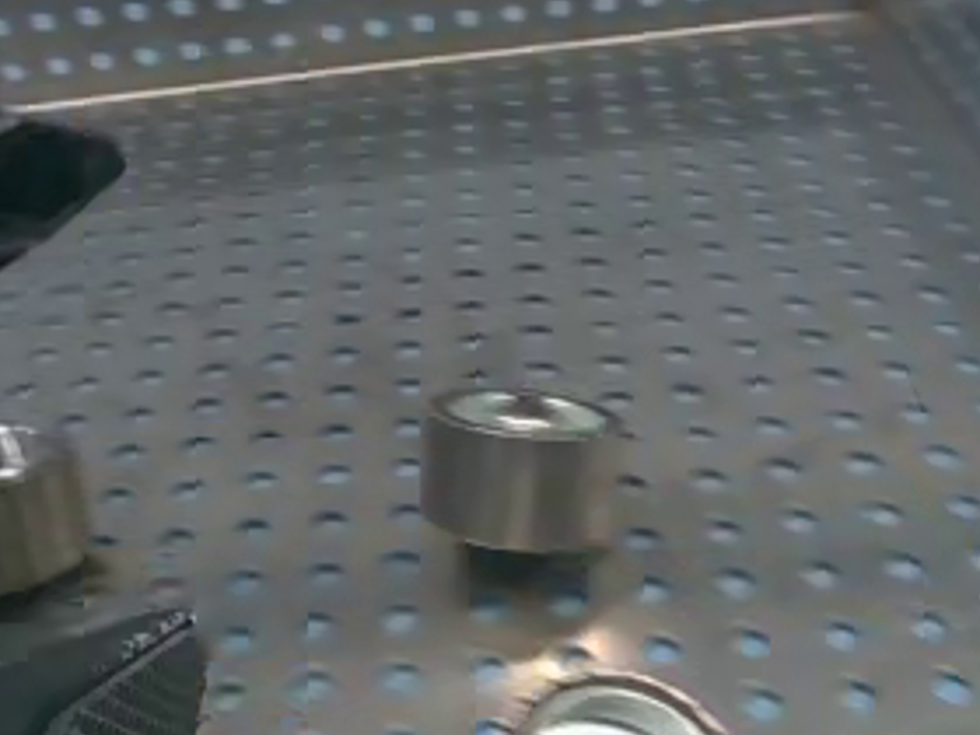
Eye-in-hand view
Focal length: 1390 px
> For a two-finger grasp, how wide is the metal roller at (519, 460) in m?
0.034m
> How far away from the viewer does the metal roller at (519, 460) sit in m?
0.238m
